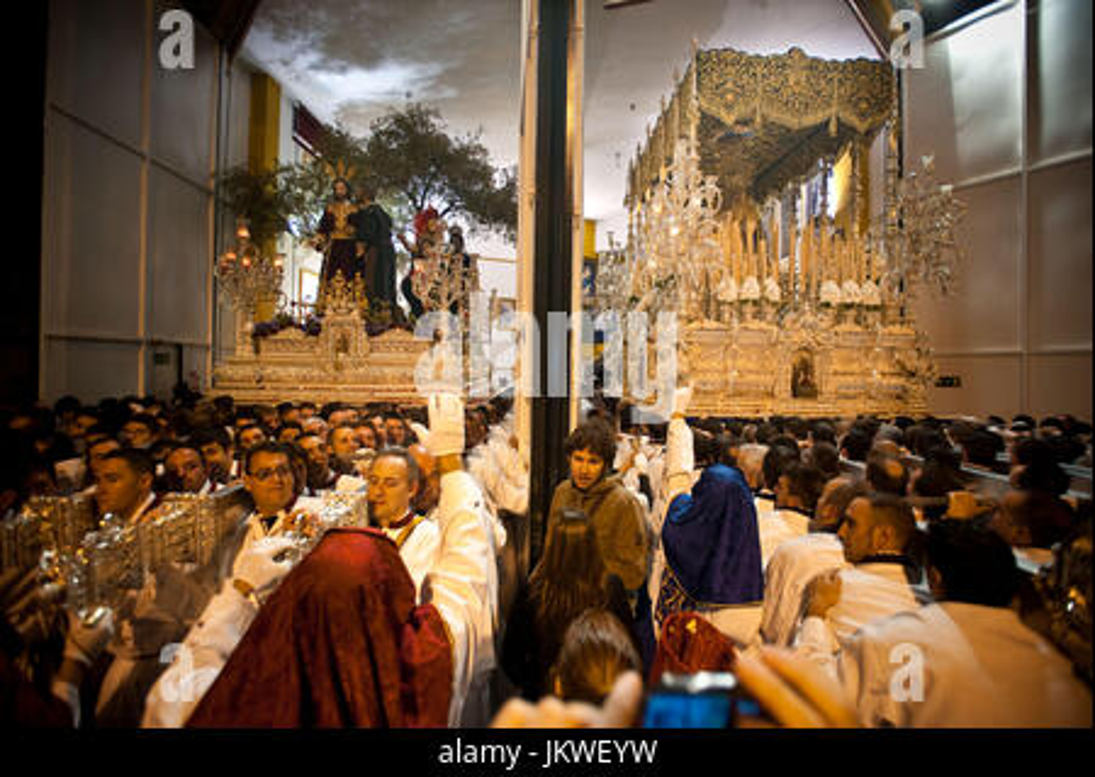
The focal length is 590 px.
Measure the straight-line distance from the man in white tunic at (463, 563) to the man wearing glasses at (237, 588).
roughly 1.9 feet
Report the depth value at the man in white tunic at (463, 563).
roughly 5.6 feet
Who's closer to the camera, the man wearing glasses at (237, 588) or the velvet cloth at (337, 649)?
the velvet cloth
